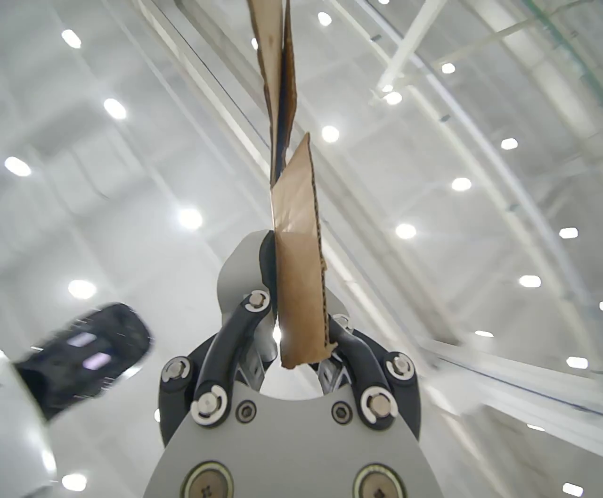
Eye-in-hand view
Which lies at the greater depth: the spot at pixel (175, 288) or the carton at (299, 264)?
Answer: spot at pixel (175, 288)
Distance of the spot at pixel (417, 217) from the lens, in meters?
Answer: 3.52
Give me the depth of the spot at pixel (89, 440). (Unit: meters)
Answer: 2.91
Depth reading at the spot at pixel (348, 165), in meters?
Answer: 3.65
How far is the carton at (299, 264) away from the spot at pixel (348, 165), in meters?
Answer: 3.94
